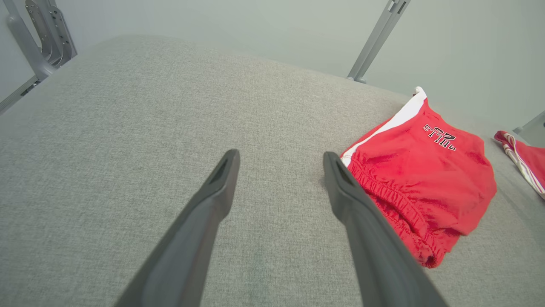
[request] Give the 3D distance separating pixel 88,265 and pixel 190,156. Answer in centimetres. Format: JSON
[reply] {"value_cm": 11}
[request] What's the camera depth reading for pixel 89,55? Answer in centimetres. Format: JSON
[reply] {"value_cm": 28}
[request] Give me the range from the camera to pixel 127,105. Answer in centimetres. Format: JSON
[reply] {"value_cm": 23}
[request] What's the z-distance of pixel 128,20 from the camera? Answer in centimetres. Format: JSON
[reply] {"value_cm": 59}
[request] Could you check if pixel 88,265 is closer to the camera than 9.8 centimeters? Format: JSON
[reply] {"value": false}
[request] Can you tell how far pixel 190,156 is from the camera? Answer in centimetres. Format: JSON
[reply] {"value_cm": 20}
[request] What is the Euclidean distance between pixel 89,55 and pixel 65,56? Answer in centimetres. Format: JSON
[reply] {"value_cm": 59}
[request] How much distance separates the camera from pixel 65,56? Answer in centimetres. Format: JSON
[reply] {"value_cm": 65}
